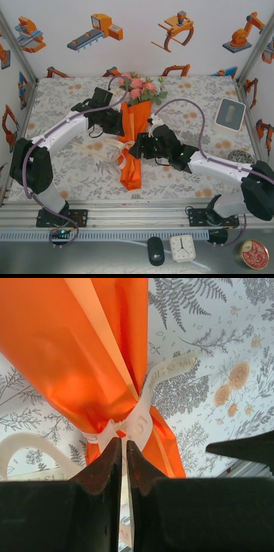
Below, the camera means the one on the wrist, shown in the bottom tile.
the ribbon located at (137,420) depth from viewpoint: 199 millimetres
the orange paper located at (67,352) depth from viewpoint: 155 millimetres
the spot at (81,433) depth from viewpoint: 257 millimetres
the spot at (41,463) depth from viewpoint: 245 millimetres
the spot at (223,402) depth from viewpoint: 351 millimetres
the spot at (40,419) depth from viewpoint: 231 millimetres
